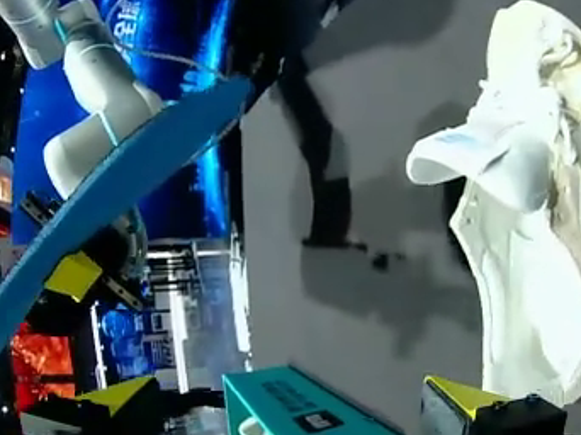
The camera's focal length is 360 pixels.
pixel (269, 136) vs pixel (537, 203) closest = pixel (537, 203)
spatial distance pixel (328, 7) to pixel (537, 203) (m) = 2.328
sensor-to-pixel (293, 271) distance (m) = 0.669
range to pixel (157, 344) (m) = 5.794
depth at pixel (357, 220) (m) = 0.480
